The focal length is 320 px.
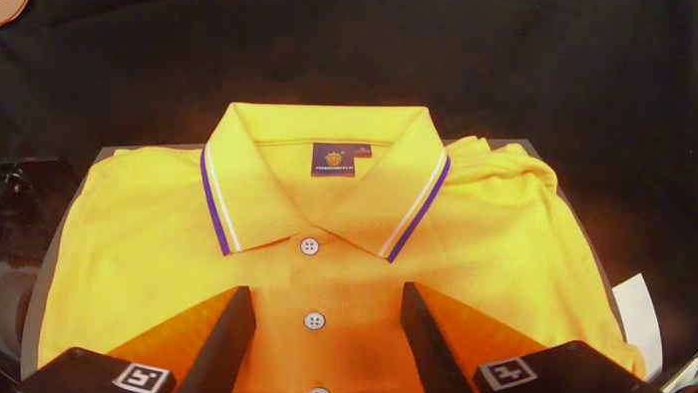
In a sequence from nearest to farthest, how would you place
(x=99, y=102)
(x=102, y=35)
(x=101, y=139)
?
(x=102, y=35)
(x=99, y=102)
(x=101, y=139)

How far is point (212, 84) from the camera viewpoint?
0.52 meters

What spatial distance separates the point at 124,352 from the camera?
0.245ft

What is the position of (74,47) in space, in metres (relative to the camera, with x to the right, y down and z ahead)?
(-0.534, -0.313, 0.377)

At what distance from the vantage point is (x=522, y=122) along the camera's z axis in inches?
27.00

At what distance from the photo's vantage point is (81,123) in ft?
1.71

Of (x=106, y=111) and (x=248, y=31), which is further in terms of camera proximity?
(x=106, y=111)

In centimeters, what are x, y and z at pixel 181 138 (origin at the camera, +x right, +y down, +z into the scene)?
(-35.6, -13.6, 60.9)

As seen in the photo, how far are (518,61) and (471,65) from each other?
11.9cm

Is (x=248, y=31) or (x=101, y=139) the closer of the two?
(x=248, y=31)

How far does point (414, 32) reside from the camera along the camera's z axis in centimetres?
48.9

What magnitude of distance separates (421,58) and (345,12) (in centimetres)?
17.4

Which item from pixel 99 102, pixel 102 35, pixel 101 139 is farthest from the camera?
pixel 101 139

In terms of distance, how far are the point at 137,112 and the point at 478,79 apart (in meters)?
0.71

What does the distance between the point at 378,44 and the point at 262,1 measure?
219mm

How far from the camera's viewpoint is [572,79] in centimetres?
59.2

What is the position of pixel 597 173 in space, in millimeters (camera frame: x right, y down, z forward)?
(911, -60, 901)

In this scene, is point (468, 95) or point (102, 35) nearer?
point (102, 35)

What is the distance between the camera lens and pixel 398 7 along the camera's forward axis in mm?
447

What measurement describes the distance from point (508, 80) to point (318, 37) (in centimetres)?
41.4

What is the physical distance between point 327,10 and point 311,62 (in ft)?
0.37

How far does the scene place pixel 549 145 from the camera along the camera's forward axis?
2.503 feet

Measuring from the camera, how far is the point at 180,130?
591 mm
